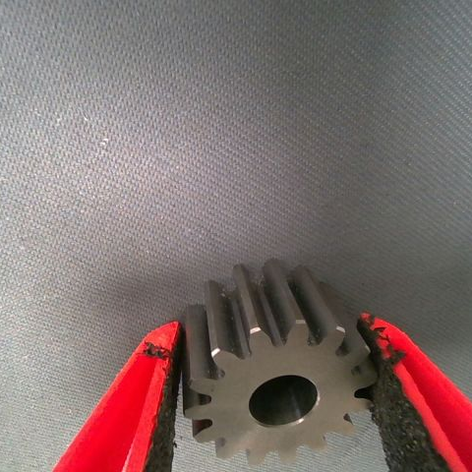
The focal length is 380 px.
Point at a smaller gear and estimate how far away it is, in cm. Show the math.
Position in the image: (278, 387)
Edges: (183, 400), (355, 322)
Apparent size = √((355 - 183)² + (400 - 322)²) = 189 px
Physical size ≈ 4.0 cm
Distance = focal length × physical size / apparent size = 380 × 4.0 / 189 = 8.0 cm
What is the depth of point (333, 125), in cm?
8.8
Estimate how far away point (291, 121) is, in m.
0.086
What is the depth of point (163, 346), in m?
0.077
